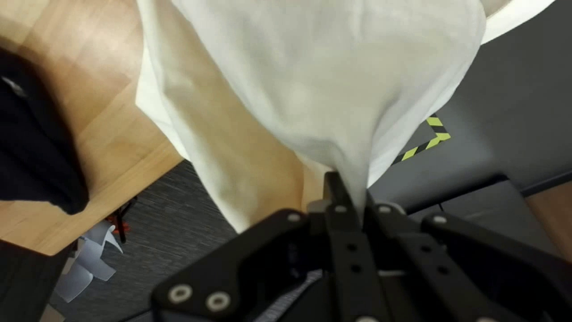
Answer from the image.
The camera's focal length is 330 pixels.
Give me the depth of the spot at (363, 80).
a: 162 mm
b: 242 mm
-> a
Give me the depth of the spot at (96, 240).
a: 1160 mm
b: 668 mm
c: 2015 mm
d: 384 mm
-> a
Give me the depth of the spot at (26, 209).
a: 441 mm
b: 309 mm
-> a
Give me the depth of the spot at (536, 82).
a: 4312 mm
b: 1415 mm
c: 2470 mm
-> b
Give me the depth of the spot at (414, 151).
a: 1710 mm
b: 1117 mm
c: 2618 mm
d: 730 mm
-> a
